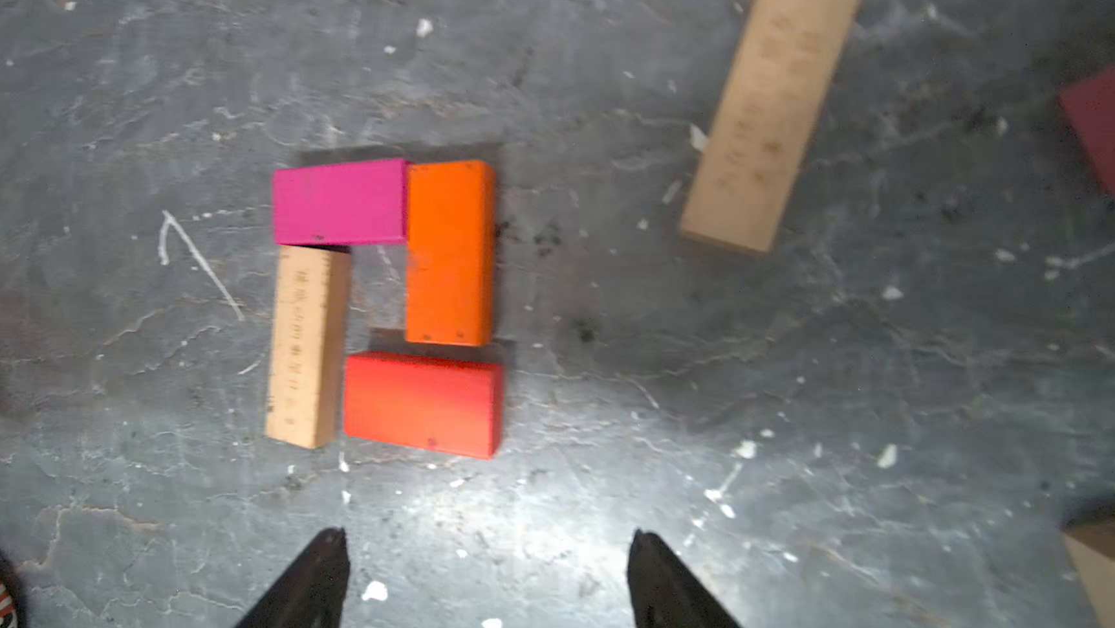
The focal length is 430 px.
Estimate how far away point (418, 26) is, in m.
0.171
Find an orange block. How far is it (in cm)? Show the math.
Pixel: (449, 274)
Opposite edges: (408, 252), (493, 253)
Apparent size = √((493 − 408)² + (253 − 252)²) = 85 px
True size ≈ 3.1 cm
Distance from the camera = focal length × true size / apparent size = 430 × 3.1 / 85 = 15.7 cm
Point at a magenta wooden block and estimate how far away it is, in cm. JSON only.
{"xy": [333, 203], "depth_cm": 16.8}
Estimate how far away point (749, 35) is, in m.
0.125
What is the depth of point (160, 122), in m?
0.215
